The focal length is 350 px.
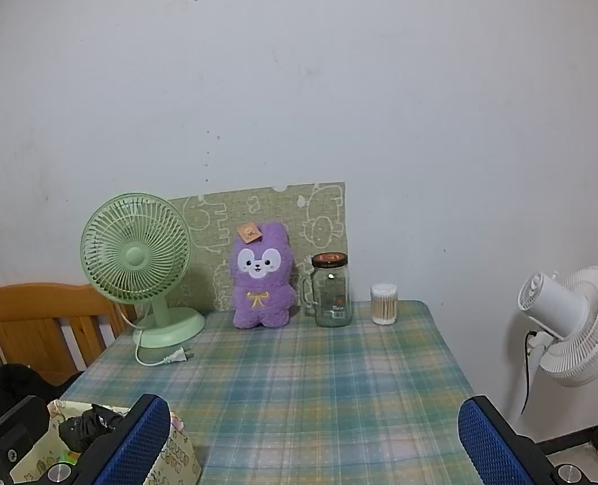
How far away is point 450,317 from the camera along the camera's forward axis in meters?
0.79

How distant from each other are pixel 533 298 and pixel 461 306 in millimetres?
209

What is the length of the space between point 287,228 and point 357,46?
0.44 metres

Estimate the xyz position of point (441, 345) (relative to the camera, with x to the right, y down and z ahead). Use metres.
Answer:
(0.256, 0.179, 0.569)

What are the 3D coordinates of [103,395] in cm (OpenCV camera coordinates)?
(-34.6, 25.1, 49.7)

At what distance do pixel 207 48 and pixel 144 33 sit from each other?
0.18 metres

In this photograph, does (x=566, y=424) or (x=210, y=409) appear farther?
(x=566, y=424)

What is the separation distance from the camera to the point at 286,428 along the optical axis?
0.41m

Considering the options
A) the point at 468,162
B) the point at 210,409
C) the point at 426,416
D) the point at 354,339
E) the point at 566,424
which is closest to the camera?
the point at 426,416

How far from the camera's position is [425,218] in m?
0.75

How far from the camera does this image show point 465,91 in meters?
0.68

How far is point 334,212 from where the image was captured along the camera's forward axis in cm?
75.9

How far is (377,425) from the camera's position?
0.40m

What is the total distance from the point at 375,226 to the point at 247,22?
553 millimetres

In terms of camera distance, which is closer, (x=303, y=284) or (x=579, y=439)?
(x=303, y=284)

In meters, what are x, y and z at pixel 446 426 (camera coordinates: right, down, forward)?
(0.191, 0.231, 0.375)

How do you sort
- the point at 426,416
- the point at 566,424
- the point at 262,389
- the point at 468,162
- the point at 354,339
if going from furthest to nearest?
the point at 566,424 > the point at 468,162 > the point at 354,339 > the point at 262,389 > the point at 426,416

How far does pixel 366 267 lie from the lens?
0.78m

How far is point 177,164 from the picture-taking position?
2.469ft

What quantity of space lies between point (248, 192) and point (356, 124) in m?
0.28

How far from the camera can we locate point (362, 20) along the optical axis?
65.7 cm

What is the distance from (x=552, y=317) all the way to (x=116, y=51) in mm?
1169

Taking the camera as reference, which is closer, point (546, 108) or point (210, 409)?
point (210, 409)
